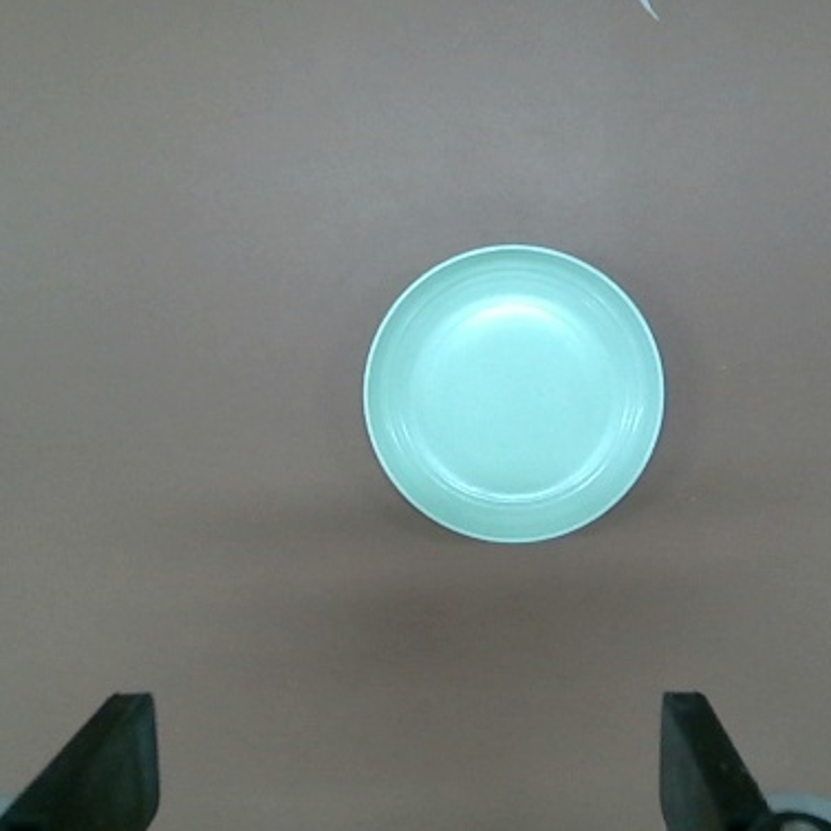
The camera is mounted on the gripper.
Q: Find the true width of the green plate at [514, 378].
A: Somewhere near 19.6 centimetres.
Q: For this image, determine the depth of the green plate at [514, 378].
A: Around 57.7 centimetres.
